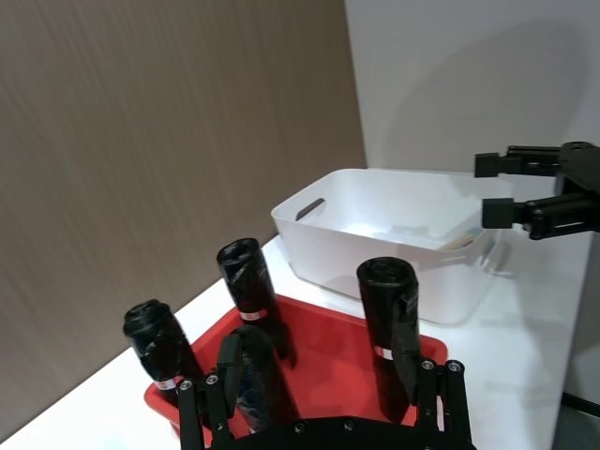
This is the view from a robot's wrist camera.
nearer of the spot at (19,143) and the spot at (501,227): the spot at (501,227)
farther object (the spot at (425,117) | the spot at (289,72)): the spot at (425,117)
the spot at (86,214) depth estimate: 46.2 centimetres
true distance the spot at (19,143) to the spot at (501,227): 47.5 centimetres
the spot at (232,146) camera depth: 62.6 centimetres
the spot at (335,166) distance from viewpoint: 85.6 centimetres
spatial distance the spot at (335,166) to the spot at (289,72): 24.1 centimetres
